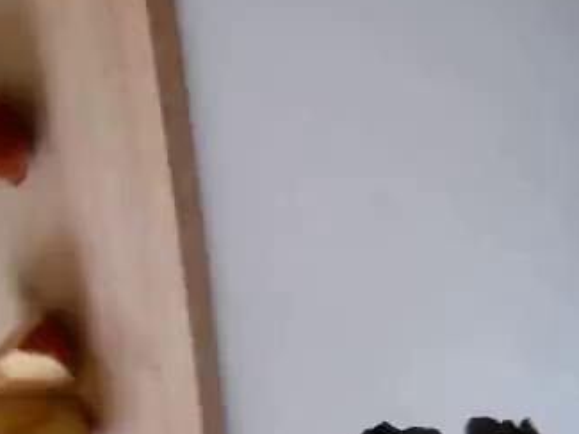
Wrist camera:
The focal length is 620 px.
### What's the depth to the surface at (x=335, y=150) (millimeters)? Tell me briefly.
In camera coordinates, the surface at (x=335, y=150) has a depth of 145 millimeters.

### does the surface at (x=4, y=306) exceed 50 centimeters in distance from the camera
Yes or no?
no

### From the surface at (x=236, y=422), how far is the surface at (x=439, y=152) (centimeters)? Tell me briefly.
A string stretched from the surface at (x=236, y=422) to the surface at (x=439, y=152) would measure 12.8 centimeters.

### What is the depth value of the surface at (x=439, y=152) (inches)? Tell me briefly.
The distance from the camera to the surface at (x=439, y=152) is 5.1 inches.

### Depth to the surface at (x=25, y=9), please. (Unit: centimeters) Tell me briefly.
In this image, the depth of the surface at (x=25, y=9) is roughly 18.4 centimeters.

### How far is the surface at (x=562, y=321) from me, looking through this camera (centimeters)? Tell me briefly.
The distance between the lens and the surface at (x=562, y=321) is 12.8 centimeters.

